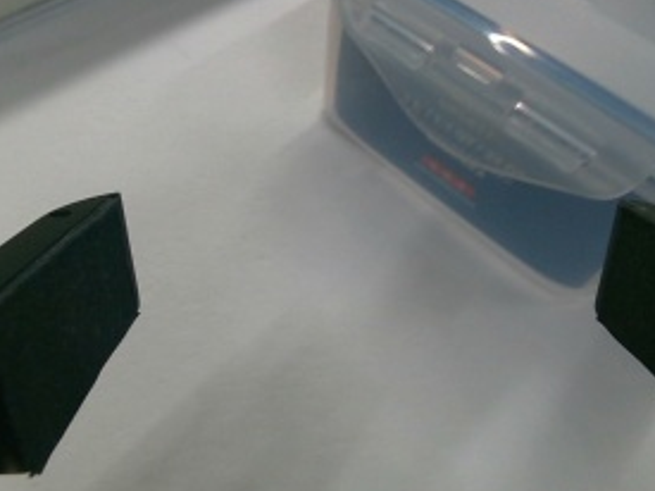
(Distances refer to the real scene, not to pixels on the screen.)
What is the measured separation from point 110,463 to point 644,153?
0.458ft

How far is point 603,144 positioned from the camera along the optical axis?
0.365 feet

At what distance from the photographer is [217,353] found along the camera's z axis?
140 millimetres

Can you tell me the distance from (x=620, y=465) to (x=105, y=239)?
0.134m

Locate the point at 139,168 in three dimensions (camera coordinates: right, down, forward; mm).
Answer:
(-62, -26, 170)

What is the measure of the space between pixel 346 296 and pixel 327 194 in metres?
0.037

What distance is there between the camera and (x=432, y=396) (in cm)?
13.8

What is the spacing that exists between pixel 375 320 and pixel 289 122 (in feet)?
0.260

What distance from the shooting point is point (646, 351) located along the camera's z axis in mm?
85

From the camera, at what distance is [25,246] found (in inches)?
2.93

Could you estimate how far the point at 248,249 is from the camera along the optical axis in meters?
0.157

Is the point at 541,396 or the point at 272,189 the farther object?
the point at 272,189

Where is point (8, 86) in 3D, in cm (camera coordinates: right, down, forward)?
(-11.4, -5.7, 18.3)

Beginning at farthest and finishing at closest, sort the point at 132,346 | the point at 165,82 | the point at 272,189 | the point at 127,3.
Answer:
1. the point at 127,3
2. the point at 165,82
3. the point at 272,189
4. the point at 132,346

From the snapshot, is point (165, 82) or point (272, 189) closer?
point (272, 189)

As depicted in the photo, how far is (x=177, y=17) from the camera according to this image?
0.684 ft

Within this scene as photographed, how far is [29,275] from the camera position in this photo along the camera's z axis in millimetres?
68
